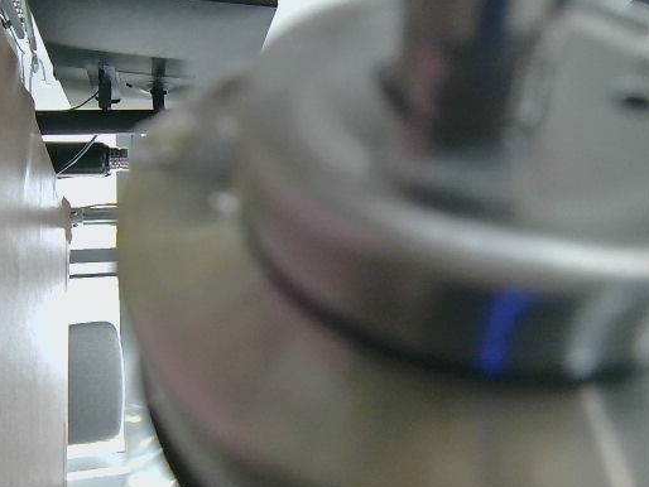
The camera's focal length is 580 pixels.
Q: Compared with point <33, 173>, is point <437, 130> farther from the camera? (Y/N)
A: N.
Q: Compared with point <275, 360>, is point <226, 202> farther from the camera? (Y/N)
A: Y.
